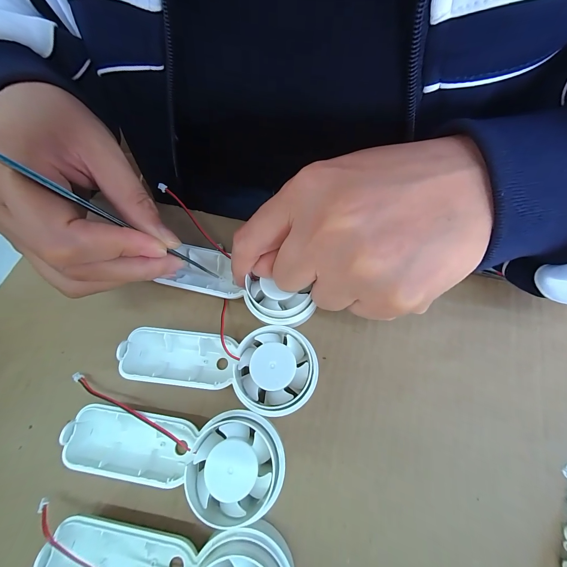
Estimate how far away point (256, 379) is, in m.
0.141
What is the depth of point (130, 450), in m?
0.123
